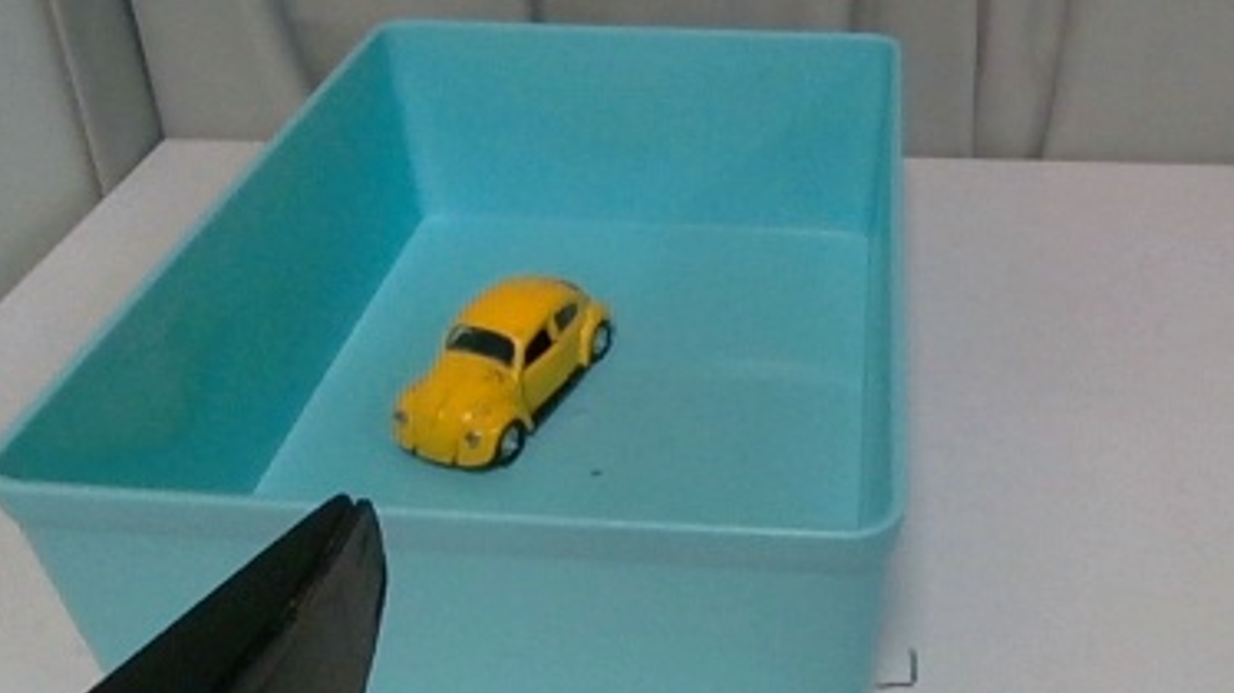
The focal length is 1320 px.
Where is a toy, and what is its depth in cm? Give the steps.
Location: (529, 334)
Edges: (426, 458), (574, 284)
Size in the image = sqrt((574 - 426)^2 + (458 - 284)^2) = 228 px
Physical size ≈ 8.4 cm
Distance from the camera = focal length * physical size / size in the image = 1320 * 8.4 / 228 = 48.6 cm
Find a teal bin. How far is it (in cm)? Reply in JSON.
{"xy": [324, 295], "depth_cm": 52.1}
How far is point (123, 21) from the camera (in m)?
0.66
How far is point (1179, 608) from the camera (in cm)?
43.4
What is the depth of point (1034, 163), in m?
0.70
